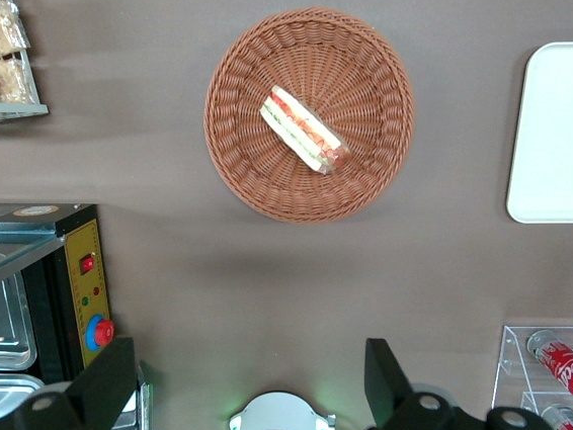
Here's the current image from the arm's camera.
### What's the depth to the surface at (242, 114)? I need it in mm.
It's roughly 599 millimeters from the lens.

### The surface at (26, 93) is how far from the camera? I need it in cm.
57.1 centimeters.

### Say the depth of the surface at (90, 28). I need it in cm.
Roughly 58.0 centimeters from the viewpoint.

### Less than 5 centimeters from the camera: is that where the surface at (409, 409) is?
no

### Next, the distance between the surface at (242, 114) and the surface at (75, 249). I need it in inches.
About 12.7 inches apart.

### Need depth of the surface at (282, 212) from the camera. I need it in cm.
It's roughly 59.7 centimeters from the lens.

